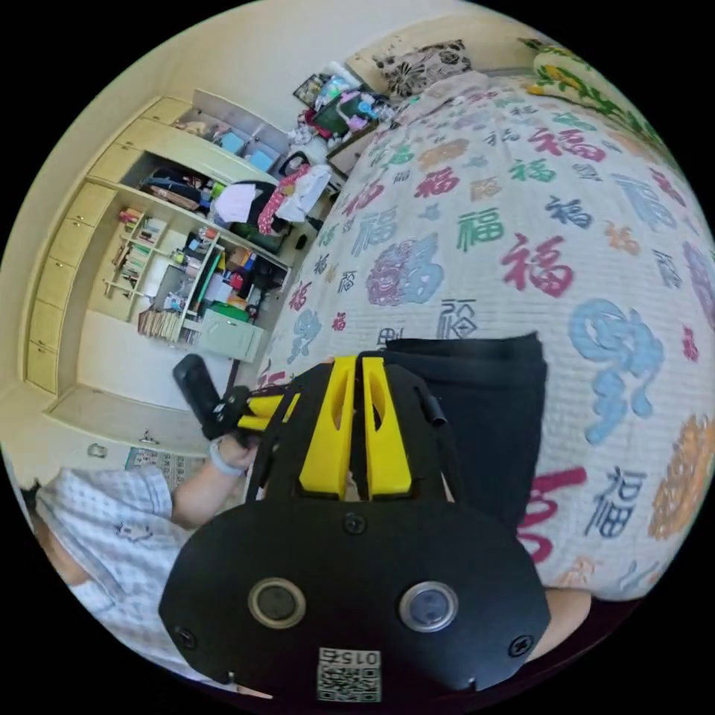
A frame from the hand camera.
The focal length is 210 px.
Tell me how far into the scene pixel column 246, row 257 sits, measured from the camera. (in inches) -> Approximately 79.8 in.
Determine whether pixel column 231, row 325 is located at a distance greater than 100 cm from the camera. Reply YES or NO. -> YES
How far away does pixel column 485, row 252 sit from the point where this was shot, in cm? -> Maybe 32.1 cm.
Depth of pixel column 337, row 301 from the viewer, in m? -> I'd say 0.597 m.
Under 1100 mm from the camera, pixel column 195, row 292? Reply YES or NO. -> NO
